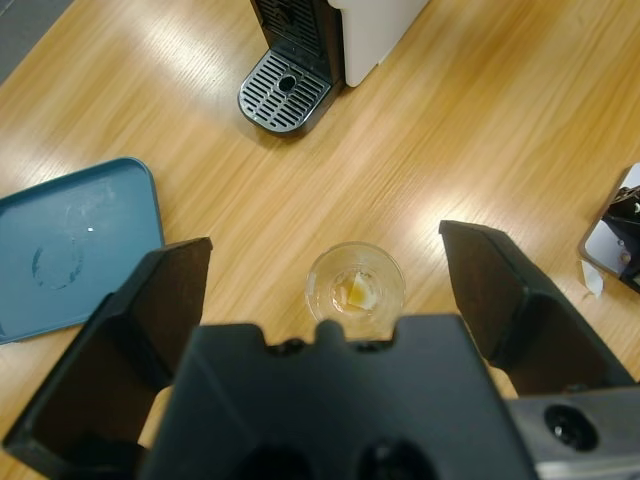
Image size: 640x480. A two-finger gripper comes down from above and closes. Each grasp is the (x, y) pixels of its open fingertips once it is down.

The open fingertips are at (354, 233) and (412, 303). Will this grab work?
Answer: Yes

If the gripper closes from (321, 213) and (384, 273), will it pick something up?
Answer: No

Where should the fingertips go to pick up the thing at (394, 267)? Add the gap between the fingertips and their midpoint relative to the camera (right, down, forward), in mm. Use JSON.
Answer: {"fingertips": [[369, 279], [397, 253]], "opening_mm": 31, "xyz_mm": [46, 6, 240]}

